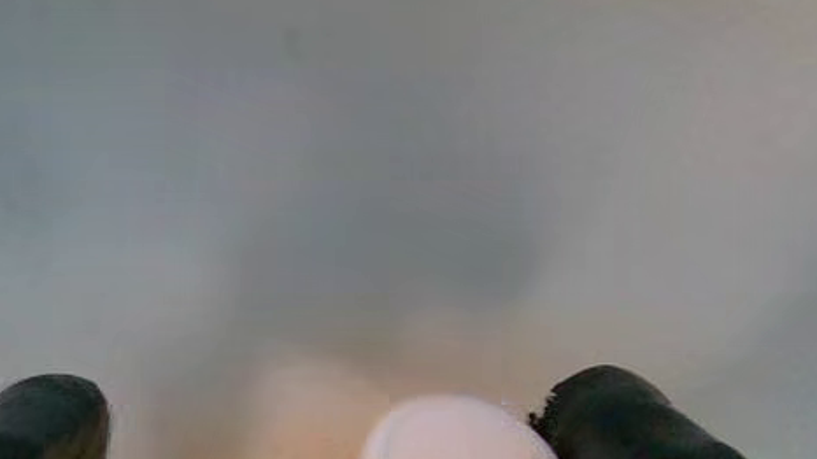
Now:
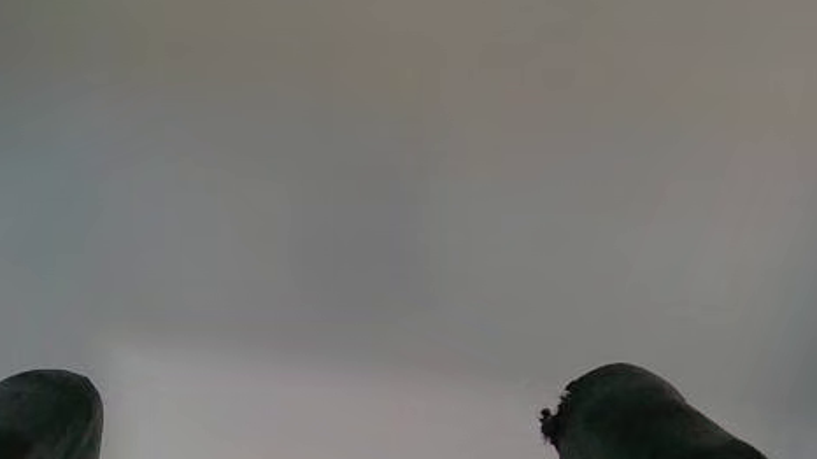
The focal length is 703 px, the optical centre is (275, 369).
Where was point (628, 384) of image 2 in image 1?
on the gripper
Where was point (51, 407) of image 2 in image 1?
on the gripper
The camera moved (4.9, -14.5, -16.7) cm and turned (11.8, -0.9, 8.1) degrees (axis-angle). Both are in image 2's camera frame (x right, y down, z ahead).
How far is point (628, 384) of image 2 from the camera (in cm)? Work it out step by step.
In image 1: it moves with the camera, so can't triangulate
Depth by eye ≈ 8.8 cm
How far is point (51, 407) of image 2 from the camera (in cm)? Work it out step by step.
In image 1: it moves with the camera, so can't triangulate
Depth by eye ≈ 8.3 cm
